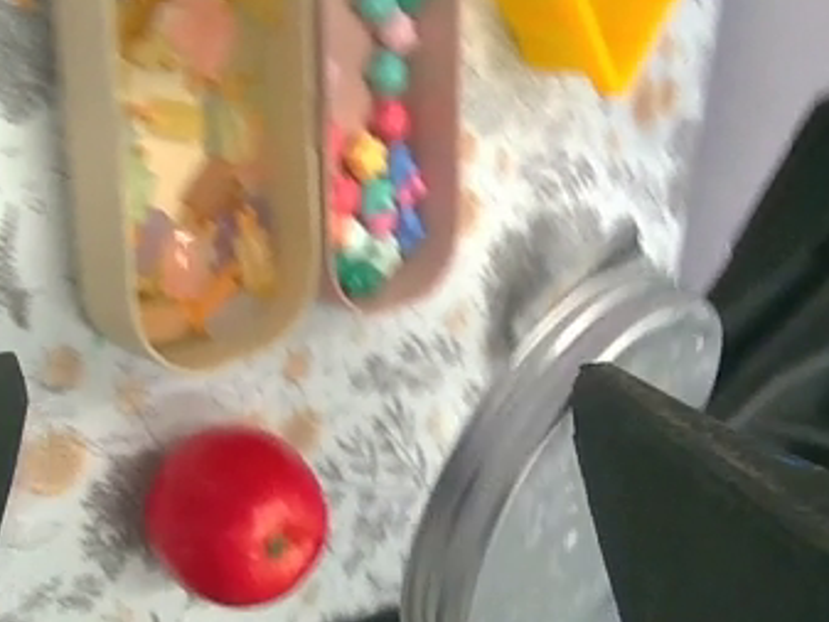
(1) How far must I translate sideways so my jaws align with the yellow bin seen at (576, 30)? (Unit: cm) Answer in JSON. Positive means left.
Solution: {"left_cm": -15.2}
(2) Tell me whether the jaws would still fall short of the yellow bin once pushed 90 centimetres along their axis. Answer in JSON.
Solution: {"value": false}
